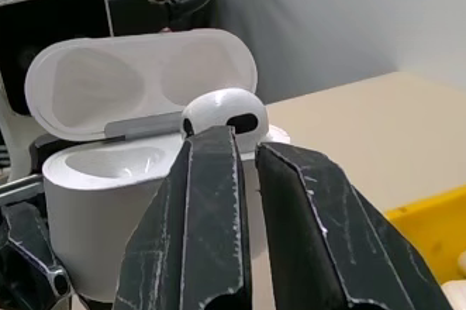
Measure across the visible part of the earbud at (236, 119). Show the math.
Real size ≈ 2.3 cm
Opposite edges: (187, 106), (267, 128)
Size in pixels = √((267 − 187)² + (128 − 106)²) = 83 px
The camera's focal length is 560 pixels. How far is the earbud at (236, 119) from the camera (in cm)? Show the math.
Depth = focal length × real size ÷ size in pixels = 560 × 2.3 ÷ 83 = 15.5 cm
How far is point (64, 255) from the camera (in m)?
0.160
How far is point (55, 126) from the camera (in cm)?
17.2
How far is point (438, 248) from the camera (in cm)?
42.2
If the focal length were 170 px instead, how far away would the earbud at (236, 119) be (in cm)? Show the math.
Depth = focal length × real size ÷ size in pixels = 170 × 2.3 ÷ 83 = 4.7 cm
